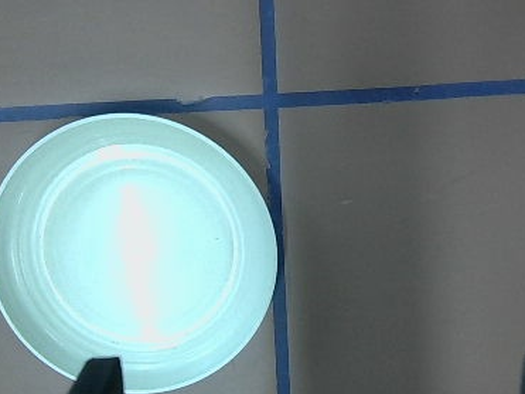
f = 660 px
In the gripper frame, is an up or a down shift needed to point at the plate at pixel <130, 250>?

down

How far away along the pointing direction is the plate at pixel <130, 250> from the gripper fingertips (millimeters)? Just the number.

303

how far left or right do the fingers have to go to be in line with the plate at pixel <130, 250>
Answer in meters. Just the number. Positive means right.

-0.119

